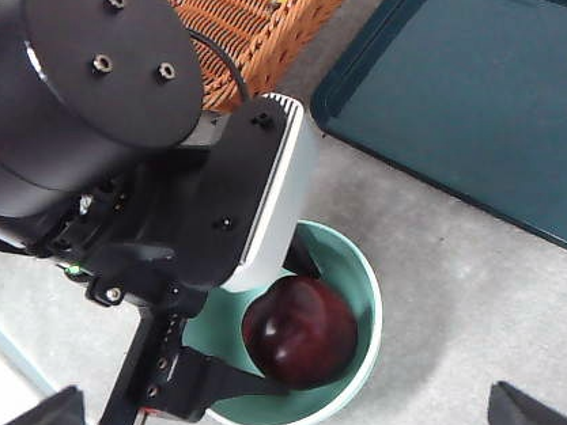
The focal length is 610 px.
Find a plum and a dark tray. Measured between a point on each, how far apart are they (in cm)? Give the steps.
Plum: pixel (301, 331), depth: about 31.7 cm
Dark tray: pixel (521, 109), depth: about 38.6 cm
Difference across the image: about 19.2 cm
Depth difference = 38.6 - 31.7 = 6.9 cm
Distance = sqrt(difference across the image^2 + depth difference^2) = sqrt(19.2^2 + 6.9^2) = 20.4 cm
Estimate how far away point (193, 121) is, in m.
0.184
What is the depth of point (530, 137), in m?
0.376
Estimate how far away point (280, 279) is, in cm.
33.6
